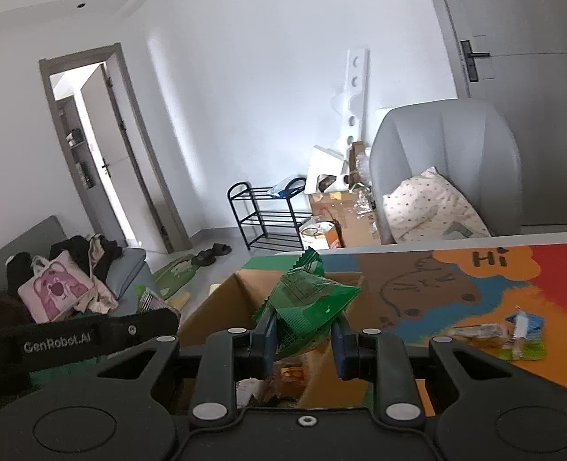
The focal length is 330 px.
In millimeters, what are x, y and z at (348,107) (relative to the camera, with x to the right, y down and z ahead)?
(362, -702, 1761)

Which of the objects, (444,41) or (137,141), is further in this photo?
(137,141)

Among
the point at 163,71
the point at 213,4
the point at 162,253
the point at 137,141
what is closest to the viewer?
the point at 213,4

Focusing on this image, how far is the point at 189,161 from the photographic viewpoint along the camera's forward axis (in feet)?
9.09

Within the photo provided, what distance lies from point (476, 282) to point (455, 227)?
0.53 meters

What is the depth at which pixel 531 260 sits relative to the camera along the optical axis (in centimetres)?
35.4

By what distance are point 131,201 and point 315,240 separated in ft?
7.03

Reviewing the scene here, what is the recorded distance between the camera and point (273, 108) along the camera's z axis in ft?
6.97

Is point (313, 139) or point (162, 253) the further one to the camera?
point (162, 253)

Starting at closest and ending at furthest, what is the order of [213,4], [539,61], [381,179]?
[381,179], [539,61], [213,4]

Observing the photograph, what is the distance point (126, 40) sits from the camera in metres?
2.46

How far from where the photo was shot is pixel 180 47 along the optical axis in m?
2.26

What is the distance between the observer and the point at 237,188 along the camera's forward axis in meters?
2.63

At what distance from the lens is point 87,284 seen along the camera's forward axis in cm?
150.0

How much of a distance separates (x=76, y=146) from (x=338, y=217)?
3319 mm

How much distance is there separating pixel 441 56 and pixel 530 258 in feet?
5.10

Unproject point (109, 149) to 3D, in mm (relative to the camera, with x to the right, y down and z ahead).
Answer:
(-1754, -810, 2914)

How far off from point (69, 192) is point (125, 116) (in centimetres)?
90.3

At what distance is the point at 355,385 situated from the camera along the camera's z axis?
0.24 m

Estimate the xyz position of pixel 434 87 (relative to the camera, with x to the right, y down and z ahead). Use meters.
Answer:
(0.813, -0.794, 1.555)

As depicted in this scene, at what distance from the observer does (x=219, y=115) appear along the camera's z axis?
2379 millimetres

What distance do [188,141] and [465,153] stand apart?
231.0 centimetres

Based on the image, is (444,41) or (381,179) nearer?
(381,179)
